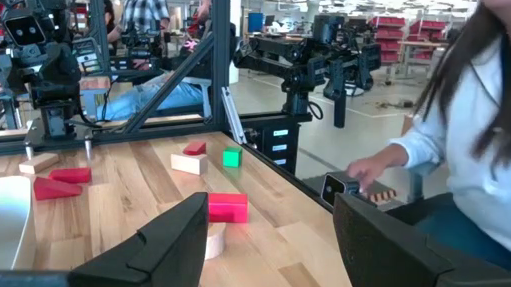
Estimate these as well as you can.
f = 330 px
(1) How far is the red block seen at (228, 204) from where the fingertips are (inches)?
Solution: 13.2 in
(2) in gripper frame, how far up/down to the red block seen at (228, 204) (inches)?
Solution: down by 6.3 in
